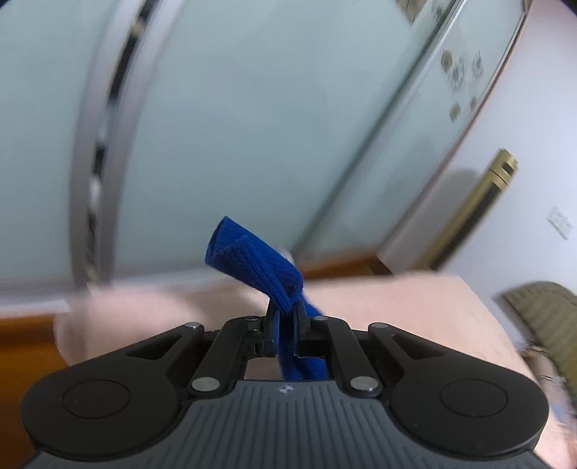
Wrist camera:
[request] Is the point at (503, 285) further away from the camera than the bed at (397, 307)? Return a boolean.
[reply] true
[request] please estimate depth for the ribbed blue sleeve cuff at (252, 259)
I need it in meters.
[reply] about 0.116 m
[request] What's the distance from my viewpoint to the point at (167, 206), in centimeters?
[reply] about 56.3 cm
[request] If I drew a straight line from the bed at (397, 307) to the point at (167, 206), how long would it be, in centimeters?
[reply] about 51.0 cm
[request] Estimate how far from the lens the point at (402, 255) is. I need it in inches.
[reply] about 60.6 in
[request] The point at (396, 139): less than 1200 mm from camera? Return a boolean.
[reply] true
